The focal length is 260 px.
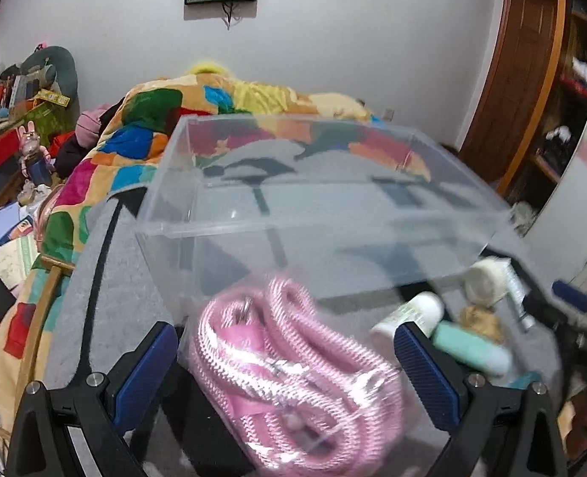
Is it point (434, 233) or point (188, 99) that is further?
point (188, 99)

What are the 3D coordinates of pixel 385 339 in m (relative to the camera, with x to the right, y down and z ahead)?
(0.051, 0.055, 0.130)

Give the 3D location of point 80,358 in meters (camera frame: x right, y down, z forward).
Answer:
(-0.134, 0.074, 0.109)

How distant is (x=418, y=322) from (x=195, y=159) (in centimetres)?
23.1

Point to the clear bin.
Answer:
[320, 201]

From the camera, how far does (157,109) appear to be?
521 mm

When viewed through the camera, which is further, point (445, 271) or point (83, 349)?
point (445, 271)

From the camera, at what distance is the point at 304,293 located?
0.13m

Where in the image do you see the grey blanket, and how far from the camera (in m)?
[116,290], 0.152 m

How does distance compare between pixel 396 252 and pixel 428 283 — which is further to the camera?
pixel 428 283

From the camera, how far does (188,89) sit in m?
0.57

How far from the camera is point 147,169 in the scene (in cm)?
46.7

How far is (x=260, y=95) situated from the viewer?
72.0 centimetres

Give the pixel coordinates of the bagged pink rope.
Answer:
(286, 375)

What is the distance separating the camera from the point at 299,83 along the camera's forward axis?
1495 millimetres

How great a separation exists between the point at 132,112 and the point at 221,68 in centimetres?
108.5

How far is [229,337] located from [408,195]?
265 mm

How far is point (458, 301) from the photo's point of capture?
17.9 cm

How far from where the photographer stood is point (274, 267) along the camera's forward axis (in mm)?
135

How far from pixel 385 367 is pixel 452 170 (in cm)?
20.7
